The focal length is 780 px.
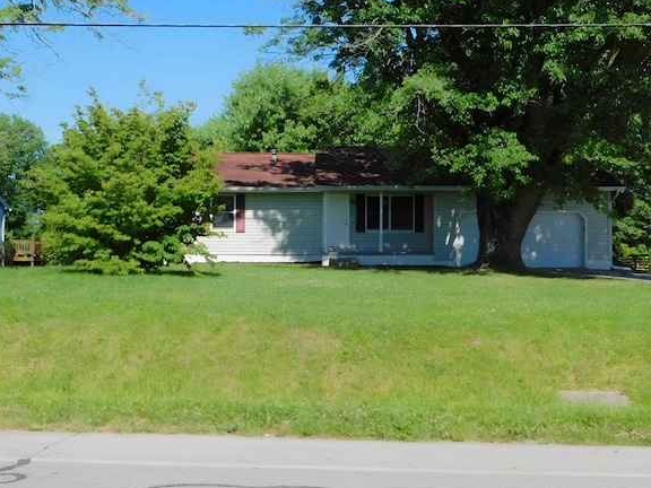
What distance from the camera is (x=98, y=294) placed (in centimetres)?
1530

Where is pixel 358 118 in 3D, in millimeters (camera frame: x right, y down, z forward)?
(1360, -5137, 31728)

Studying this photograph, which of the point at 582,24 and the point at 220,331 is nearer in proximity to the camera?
the point at 220,331

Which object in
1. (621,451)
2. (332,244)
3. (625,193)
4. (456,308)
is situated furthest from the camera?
(625,193)

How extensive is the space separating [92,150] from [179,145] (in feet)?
6.96

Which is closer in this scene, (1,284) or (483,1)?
(1,284)

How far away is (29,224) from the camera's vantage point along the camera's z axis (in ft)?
187

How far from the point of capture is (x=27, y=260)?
34.2 metres

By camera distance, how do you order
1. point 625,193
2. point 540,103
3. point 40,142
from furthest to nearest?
1. point 40,142
2. point 625,193
3. point 540,103

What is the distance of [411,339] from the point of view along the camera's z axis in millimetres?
12992

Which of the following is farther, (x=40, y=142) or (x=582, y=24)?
(x=40, y=142)

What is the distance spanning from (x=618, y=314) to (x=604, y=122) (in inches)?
401

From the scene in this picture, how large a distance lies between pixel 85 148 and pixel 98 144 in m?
0.39

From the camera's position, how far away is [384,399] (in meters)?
11.2

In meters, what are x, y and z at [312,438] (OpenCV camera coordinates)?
(-0.14, 2.10, 8.41)

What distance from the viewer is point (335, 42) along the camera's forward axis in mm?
23240

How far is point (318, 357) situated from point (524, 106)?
42.4 feet

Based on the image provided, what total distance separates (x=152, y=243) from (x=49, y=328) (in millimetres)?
5567

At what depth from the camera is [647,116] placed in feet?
71.4

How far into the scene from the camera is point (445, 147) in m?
22.7

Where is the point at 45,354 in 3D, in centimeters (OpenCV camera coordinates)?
(-449, 177, 1258)

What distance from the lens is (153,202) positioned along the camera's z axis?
18.6 meters

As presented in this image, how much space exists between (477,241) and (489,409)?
800 inches
